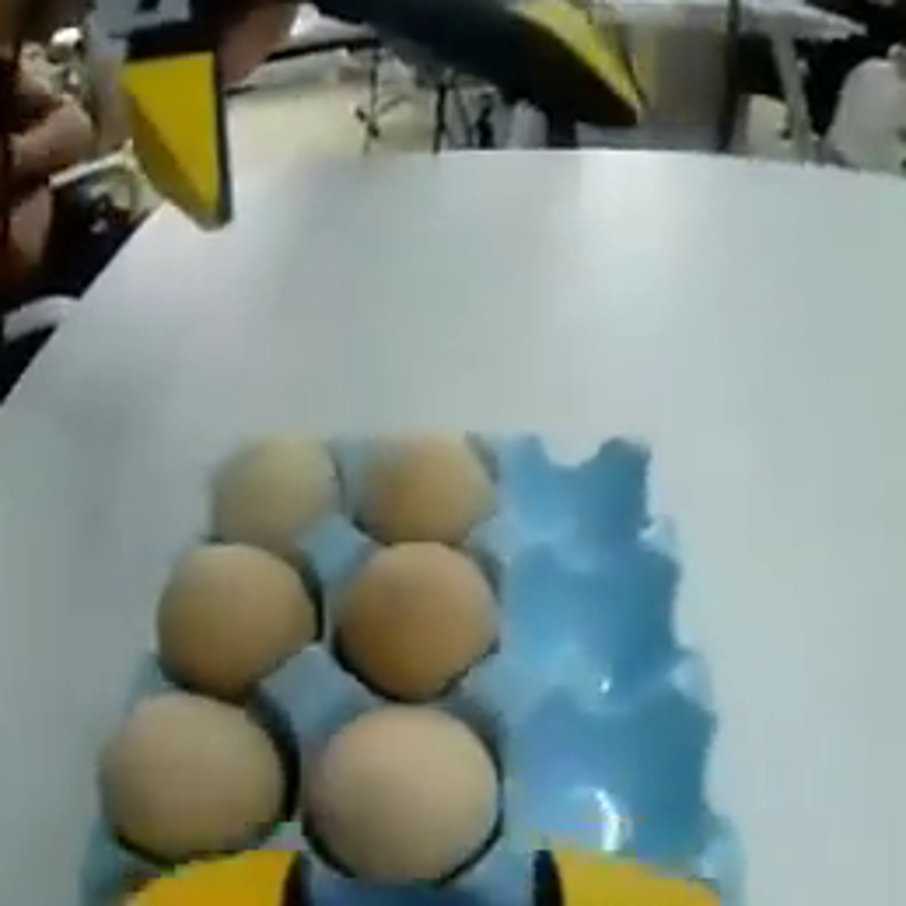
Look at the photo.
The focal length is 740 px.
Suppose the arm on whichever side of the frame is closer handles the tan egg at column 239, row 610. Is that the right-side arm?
no

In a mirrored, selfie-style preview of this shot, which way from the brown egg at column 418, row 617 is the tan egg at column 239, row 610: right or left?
right

